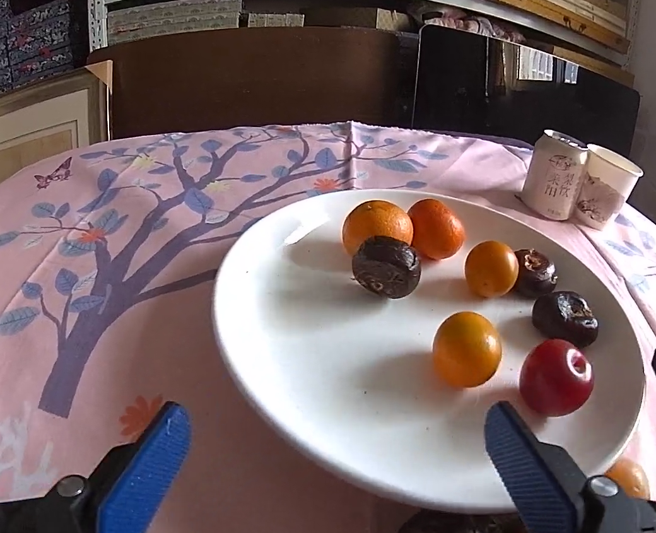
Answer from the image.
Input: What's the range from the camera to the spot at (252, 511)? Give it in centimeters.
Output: Roughly 13.5 cm.
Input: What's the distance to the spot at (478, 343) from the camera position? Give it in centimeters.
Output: Roughly 17.0 cm.
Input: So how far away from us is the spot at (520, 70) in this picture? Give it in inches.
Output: Roughly 38.9 in.
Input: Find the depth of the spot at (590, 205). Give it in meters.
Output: Roughly 0.364 m.
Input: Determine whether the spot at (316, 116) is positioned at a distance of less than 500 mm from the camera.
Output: No.
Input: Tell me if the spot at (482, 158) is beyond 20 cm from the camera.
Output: Yes.
